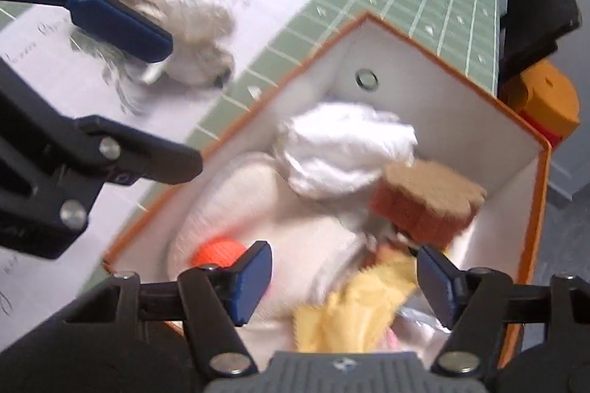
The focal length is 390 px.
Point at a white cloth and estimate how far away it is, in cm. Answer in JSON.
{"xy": [347, 152], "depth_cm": 30.4}
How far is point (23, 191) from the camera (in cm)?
7.2
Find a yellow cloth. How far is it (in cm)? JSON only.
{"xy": [357, 307], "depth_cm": 24.9}
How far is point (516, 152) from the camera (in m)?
0.35
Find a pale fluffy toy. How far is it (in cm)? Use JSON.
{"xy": [196, 27], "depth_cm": 29.8}
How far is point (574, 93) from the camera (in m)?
1.05
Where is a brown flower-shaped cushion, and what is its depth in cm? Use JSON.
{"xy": [425, 198], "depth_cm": 27.8}
